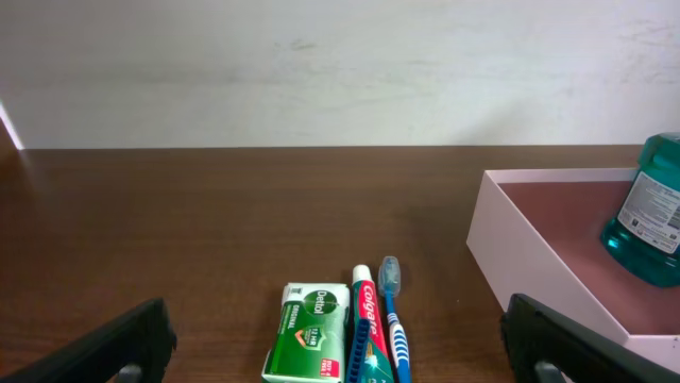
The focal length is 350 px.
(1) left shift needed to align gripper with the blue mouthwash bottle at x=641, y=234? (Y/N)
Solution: N.
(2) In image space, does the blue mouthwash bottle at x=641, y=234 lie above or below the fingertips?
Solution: In the image, the blue mouthwash bottle at x=641, y=234 is above the fingertips.
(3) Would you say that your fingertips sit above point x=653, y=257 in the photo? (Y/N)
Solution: N.
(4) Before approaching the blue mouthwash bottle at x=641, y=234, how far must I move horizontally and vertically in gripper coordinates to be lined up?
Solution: Shift 0.289 metres right and 0.109 metres down.
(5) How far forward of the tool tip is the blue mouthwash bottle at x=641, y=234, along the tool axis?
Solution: Estimated 0.207 metres.
